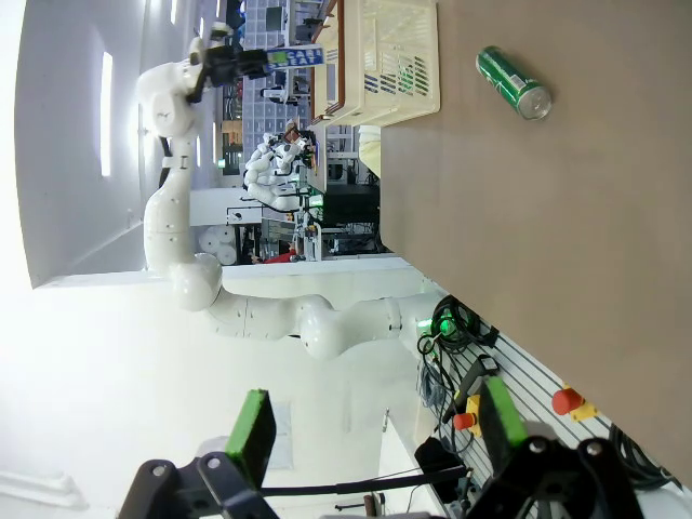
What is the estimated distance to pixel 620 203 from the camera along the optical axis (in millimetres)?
335

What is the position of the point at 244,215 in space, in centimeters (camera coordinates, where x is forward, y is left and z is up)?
(436.6, 115.8, 58.9)

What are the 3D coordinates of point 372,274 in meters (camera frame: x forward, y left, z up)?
(1.917, -0.132, -0.035)

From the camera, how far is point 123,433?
5.602 feet

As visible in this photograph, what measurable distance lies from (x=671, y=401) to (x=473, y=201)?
0.458m

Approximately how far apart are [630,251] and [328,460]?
1.981 meters

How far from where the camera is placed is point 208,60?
2.355 ft

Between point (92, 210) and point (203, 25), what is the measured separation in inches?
111.75

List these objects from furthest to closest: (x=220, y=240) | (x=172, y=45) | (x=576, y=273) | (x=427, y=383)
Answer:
(x=220, y=240) → (x=172, y=45) → (x=427, y=383) → (x=576, y=273)

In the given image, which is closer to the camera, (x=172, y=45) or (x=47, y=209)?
(x=47, y=209)

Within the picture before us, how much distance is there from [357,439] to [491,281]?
1637mm

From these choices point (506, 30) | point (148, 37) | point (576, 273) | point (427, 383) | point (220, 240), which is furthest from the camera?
point (220, 240)

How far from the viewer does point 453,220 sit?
0.720 m

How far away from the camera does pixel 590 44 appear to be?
0.328 metres

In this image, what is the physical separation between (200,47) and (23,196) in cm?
153.4

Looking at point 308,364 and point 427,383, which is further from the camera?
point 308,364

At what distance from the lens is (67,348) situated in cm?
158.6

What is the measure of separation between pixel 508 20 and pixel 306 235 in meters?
2.364

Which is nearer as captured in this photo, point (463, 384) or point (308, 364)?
point (463, 384)

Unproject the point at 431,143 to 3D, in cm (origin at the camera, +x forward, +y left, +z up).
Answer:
(77.8, -18.1, 25.9)

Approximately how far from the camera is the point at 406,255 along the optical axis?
0.970 meters

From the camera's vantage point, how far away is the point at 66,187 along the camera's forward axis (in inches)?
73.36

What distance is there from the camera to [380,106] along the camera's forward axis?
708 mm
